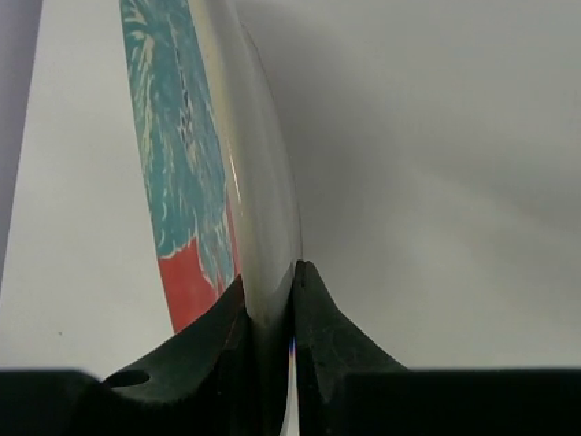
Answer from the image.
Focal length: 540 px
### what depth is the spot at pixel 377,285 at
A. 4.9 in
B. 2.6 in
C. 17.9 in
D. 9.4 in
D.

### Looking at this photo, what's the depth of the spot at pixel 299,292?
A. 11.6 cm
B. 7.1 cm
A.

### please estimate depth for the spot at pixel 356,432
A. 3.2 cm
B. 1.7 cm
A.

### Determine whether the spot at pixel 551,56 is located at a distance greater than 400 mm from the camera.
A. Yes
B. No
B.

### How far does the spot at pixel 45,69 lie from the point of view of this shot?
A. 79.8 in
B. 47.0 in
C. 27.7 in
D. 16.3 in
D.

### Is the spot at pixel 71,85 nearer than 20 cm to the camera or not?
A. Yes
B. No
B.

